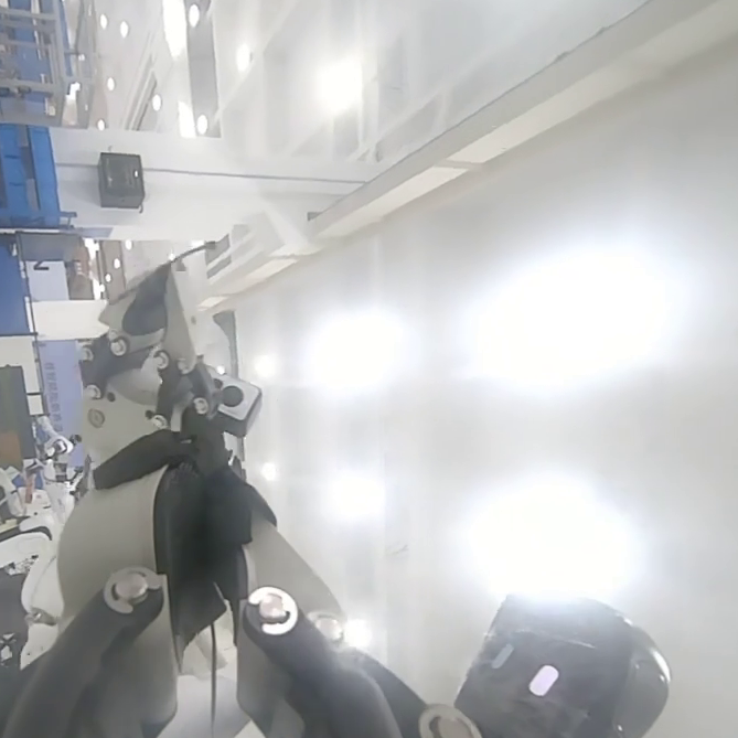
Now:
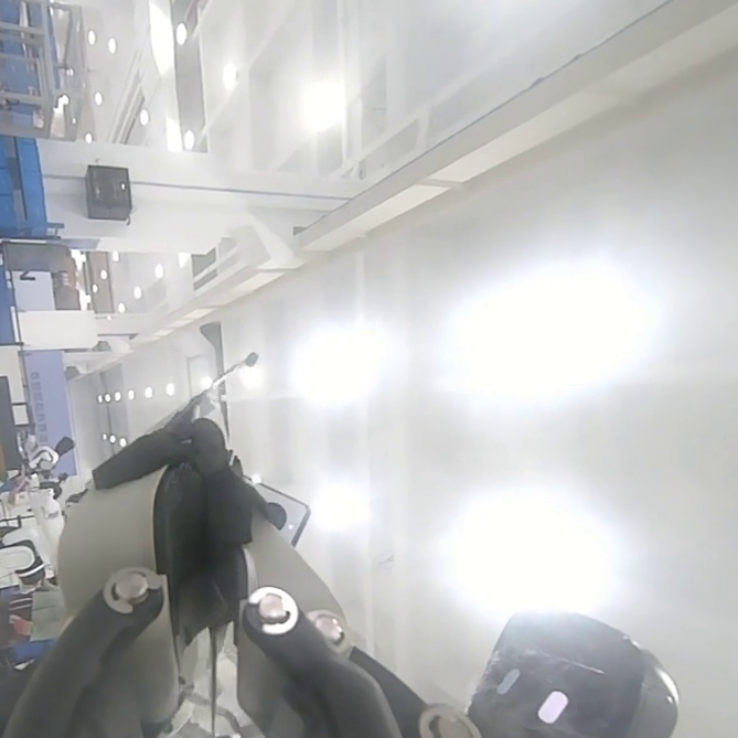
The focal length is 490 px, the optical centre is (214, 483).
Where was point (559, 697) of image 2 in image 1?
[550, 671]
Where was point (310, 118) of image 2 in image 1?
[326, 99]
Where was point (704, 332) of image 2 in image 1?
[731, 315]
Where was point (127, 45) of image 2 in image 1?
[139, 28]
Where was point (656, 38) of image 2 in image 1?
[686, 7]
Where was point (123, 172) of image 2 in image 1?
[135, 159]
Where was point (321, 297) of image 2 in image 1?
[335, 283]
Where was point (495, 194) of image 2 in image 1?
[515, 175]
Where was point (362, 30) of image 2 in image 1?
[378, 7]
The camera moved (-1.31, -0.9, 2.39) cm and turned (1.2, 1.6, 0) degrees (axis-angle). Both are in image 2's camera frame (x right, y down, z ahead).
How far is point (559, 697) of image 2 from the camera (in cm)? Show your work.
Same point in image 1: (550, 671)
Lens distortion: small
Without the rotation = (550, 671) rotated by (-1.2, -1.6, 0) degrees = (533, 679)
Disparity in x = 533 - 559 = -26 px
Pixels from centre = 533 - 214 = 319 px
Depth = (focal length · move right - pixels from centre · move ahead) / disparity = (490 · (-1.31) - 319 · 2.39) / (-26) = (-641.9 - 762.41) / (-26) = -1404.31 / (-26) = 54.0 cm
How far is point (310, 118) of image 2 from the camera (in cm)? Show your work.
Same point in image 1: (326, 99)
Lens distortion: small
Without the rotation = (326, 99) rotated by (-1.2, -1.6, 0) degrees = (310, 117)
Disparity in y = 117 - 118 = -1 px, too small to triangulate
Depth by eye ≈ 674.3 cm
